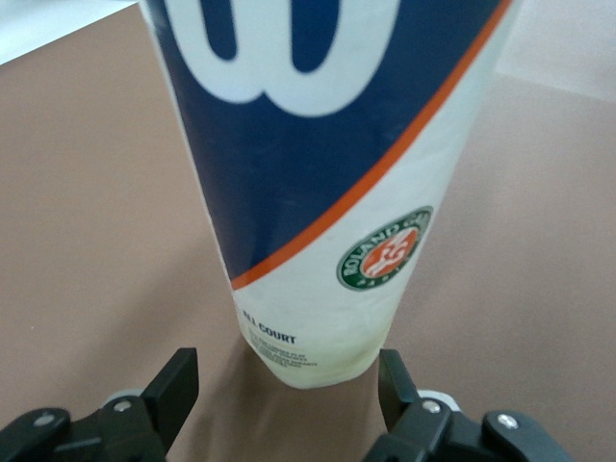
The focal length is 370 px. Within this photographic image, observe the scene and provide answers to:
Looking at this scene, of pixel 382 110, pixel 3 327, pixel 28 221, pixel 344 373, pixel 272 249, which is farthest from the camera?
pixel 28 221

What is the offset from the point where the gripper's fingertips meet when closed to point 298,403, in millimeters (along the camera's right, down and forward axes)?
(4, 20, 16)

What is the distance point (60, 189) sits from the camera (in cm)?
27.0

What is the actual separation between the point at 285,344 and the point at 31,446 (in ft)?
0.251

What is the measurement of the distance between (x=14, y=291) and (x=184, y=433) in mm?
138

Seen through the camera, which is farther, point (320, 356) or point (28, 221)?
point (28, 221)

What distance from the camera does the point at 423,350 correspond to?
197 millimetres

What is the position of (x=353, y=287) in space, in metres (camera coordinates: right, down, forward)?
(0.012, 0.015, 0.109)

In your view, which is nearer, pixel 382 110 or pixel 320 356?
pixel 382 110

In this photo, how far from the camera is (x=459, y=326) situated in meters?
0.205

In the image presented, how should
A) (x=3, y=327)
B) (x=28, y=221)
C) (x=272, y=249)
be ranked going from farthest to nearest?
(x=28, y=221)
(x=3, y=327)
(x=272, y=249)

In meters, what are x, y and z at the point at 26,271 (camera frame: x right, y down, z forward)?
(-0.174, 0.022, 0.226)

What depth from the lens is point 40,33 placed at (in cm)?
44.3

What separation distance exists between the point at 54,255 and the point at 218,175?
0.207 metres

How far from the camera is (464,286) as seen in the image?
22.1cm

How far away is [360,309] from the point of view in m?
0.122

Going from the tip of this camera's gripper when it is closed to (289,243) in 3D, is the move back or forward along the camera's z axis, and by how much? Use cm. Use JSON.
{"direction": "back", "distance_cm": 7.1}

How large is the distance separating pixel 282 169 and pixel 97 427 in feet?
0.298

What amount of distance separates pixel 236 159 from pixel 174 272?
6.59 inches

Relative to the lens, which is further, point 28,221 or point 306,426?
point 28,221

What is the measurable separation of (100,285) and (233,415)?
0.113 metres

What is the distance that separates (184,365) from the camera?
140 mm

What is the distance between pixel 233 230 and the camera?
9.9 centimetres

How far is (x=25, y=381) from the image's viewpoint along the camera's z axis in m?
0.186

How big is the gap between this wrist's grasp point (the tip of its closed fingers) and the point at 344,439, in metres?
0.042

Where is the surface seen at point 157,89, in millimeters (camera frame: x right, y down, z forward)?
(-146, -139, 352)

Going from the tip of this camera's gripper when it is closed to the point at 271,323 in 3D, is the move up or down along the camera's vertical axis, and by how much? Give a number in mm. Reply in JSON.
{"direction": "up", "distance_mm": 31}
